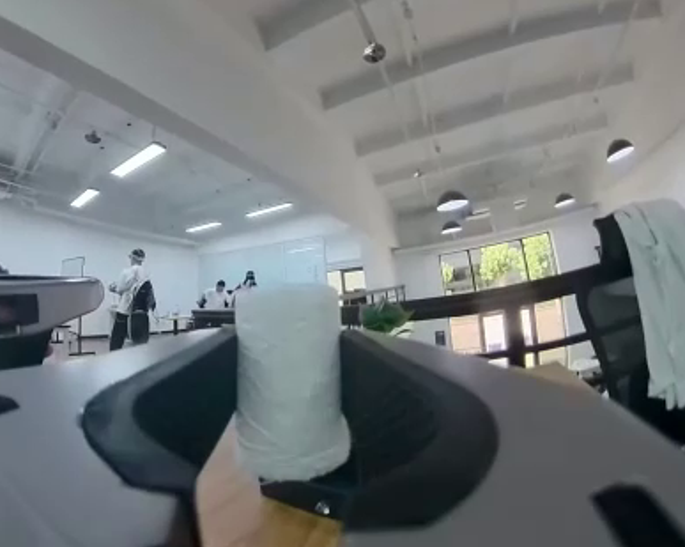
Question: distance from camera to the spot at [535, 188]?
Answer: Around 19.0 ft.

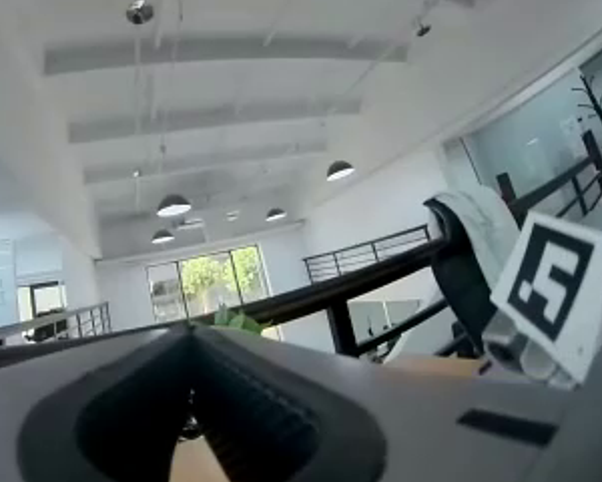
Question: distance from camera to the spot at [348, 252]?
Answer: Around 21.6 ft.

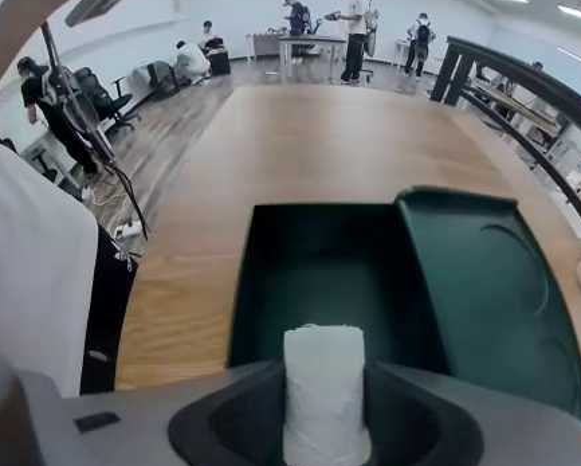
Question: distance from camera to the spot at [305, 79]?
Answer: Around 10.0 ft.

